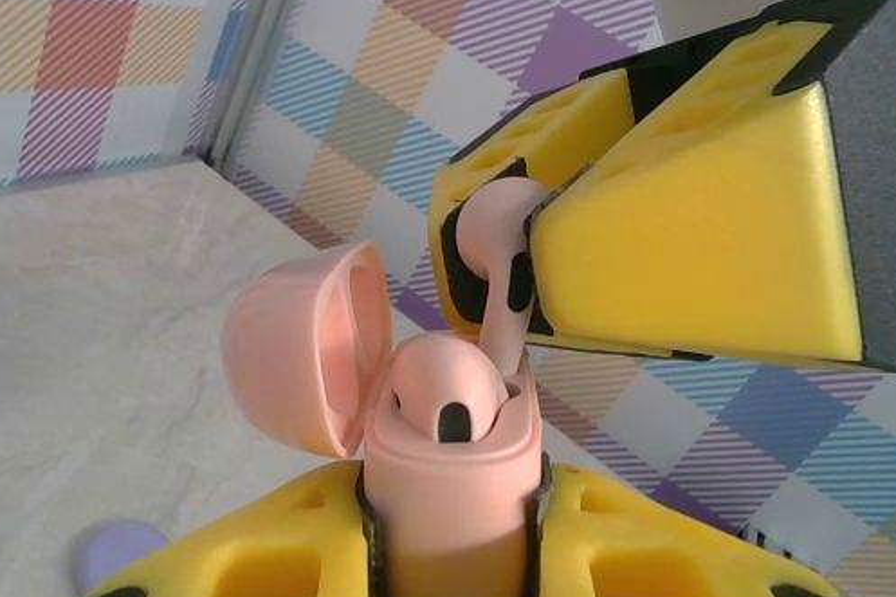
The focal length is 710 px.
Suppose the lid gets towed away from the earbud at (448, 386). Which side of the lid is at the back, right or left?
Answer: right
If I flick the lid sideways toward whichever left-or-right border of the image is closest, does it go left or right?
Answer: left
